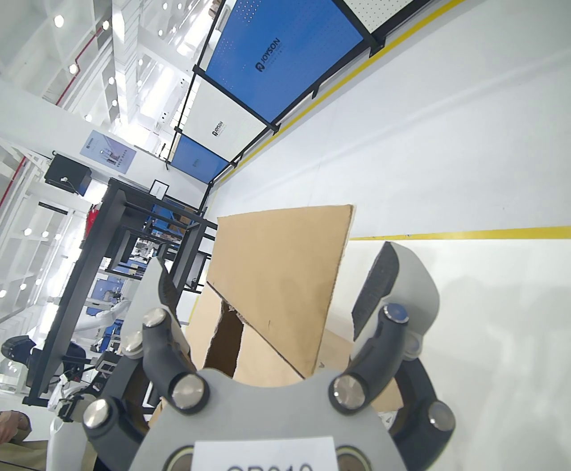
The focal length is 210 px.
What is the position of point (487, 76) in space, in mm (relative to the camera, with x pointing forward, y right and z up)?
(865, 928, 712)

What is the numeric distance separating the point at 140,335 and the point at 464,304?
0.268 meters

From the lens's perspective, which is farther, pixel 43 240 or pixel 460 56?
pixel 43 240

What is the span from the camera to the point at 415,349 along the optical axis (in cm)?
7.3

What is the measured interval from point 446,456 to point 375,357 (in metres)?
0.232

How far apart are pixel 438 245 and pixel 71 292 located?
0.945 metres

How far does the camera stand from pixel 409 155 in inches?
41.78

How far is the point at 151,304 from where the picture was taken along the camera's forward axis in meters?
0.084

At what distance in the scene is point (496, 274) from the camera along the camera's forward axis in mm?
193

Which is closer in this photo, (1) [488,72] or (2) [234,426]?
(2) [234,426]

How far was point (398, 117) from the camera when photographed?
48.00 inches

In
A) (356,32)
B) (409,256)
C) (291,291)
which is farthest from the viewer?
(356,32)

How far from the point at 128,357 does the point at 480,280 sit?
279mm

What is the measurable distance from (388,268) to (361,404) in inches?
1.93

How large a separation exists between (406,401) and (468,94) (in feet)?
4.527

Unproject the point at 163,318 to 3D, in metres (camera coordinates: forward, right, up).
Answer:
(0.074, -0.041, -0.029)

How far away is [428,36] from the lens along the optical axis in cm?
125.4

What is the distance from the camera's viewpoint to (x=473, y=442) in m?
0.164

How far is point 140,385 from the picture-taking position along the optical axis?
0.071 m

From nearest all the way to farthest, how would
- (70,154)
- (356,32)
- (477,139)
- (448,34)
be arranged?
(477,139), (448,34), (356,32), (70,154)

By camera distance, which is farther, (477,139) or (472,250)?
(477,139)

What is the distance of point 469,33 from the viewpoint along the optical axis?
100.7 centimetres

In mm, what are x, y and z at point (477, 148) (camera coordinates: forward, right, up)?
(812, 782, 344)
